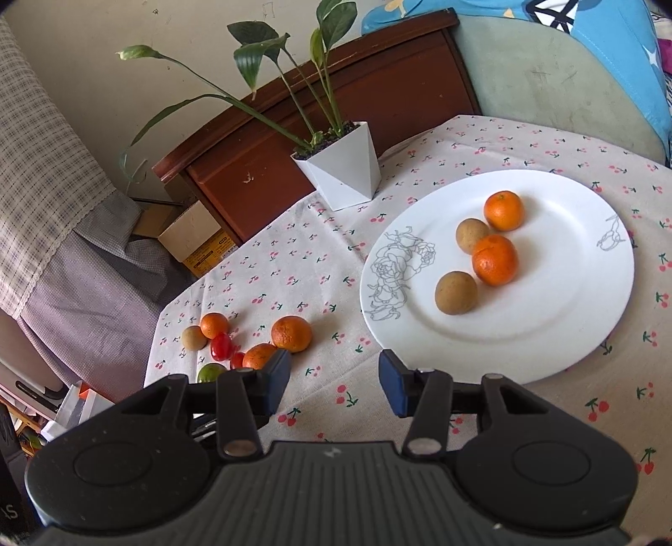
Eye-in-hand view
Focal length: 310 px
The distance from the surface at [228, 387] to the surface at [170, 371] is 28.3 cm.
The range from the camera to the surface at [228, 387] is 8.3 cm.
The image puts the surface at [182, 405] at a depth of 7.2 cm.
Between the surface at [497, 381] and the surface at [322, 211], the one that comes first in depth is the surface at [497, 381].
